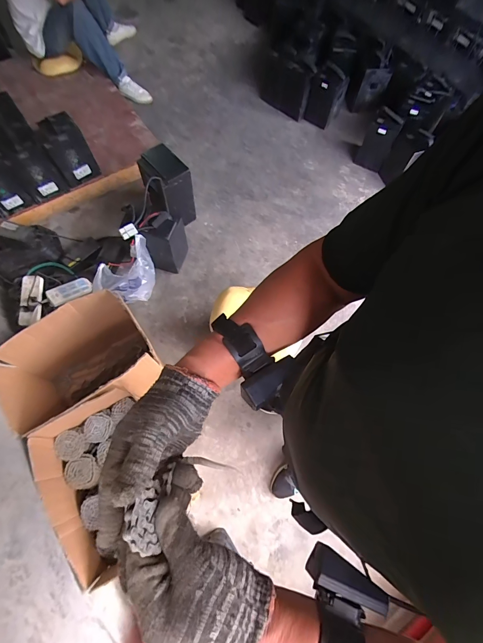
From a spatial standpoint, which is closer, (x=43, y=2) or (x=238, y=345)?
(x=238, y=345)

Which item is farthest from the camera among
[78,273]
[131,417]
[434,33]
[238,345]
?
[434,33]

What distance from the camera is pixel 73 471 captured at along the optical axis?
39.93 inches

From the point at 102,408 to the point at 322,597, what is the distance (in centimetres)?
95.5

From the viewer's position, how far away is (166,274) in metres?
1.526

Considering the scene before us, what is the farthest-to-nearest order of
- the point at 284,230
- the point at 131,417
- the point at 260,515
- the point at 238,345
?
the point at 284,230 > the point at 260,515 > the point at 238,345 > the point at 131,417

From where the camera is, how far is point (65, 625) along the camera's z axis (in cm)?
68.6

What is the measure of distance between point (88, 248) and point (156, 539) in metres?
1.479

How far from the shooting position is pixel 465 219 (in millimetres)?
174

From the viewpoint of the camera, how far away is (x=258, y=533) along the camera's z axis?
46.43 inches

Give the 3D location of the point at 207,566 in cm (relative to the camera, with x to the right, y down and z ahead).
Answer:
(-2.7, 19.6, 24.6)

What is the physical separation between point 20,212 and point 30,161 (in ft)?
0.917

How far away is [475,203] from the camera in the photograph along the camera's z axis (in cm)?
17.1

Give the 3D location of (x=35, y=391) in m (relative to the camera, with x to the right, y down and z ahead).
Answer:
(-0.774, 0.263, 1.159)

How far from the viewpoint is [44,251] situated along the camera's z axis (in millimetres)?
1431

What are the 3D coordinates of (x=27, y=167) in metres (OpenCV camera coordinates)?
(-0.940, -0.678, 1.355)

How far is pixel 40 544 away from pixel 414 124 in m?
2.274

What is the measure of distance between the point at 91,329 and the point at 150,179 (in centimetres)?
70.0

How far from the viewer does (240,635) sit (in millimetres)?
236

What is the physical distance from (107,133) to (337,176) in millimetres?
1304

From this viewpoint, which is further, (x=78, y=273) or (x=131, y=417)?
(x=78, y=273)

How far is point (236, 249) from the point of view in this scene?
1.596 m
